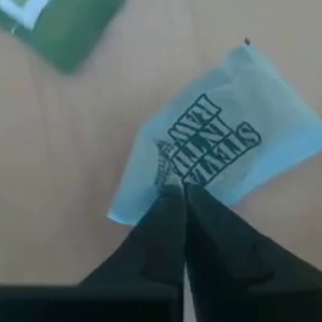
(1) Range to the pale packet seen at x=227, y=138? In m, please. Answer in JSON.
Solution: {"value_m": 0.100}
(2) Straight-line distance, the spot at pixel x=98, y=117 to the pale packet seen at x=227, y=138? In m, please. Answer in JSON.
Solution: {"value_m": 0.033}
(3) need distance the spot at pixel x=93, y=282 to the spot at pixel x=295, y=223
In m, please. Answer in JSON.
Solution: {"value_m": 0.060}
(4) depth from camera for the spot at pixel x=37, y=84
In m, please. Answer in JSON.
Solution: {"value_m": 0.095}
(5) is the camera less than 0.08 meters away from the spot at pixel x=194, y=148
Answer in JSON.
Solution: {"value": false}
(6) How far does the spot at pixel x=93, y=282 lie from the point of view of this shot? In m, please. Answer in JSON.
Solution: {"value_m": 0.060}
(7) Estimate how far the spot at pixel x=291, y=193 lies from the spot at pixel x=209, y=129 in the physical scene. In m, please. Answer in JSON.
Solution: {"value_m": 0.026}
